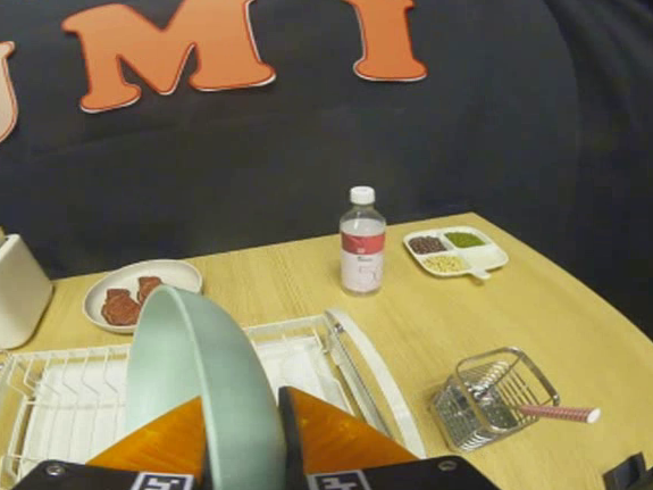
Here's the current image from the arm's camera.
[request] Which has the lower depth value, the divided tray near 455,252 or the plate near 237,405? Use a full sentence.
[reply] Of the divided tray near 455,252 and the plate near 237,405, the shallower in depth is the plate.
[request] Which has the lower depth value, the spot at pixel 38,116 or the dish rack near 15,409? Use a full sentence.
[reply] Of the spot at pixel 38,116 and the dish rack near 15,409, the shallower in depth is the dish rack near 15,409.
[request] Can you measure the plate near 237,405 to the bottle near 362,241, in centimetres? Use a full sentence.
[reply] A string stretched from the plate near 237,405 to the bottle near 362,241 would measure 40.0 centimetres.
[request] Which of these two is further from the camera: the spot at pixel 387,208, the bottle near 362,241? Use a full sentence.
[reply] Between the spot at pixel 387,208 and the bottle near 362,241, the object deeper in the scene is the spot at pixel 387,208.
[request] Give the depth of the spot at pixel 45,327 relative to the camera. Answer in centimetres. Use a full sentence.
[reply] The range from the camera to the spot at pixel 45,327 is 45.0 centimetres.
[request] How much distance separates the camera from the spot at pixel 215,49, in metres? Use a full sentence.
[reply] The depth of the spot at pixel 215,49 is 0.519 metres.
